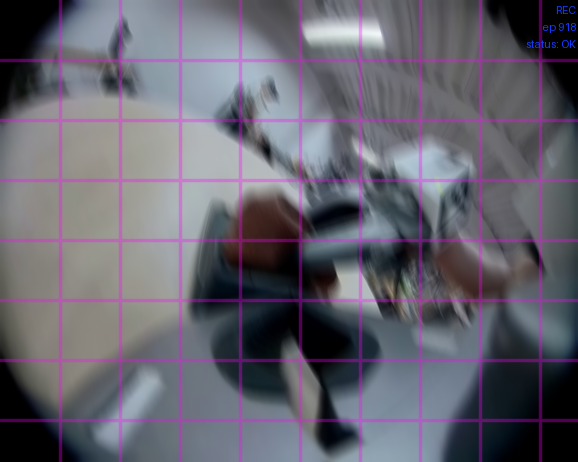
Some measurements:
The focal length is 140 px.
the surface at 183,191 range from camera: 13.5 cm
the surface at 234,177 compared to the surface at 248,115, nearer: The surface at 234,177
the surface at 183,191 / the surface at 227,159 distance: 21.1 cm
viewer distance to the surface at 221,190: 19.4 cm
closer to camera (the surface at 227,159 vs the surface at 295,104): The surface at 227,159
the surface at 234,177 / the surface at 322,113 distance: 416.6 cm
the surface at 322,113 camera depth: 293.4 cm
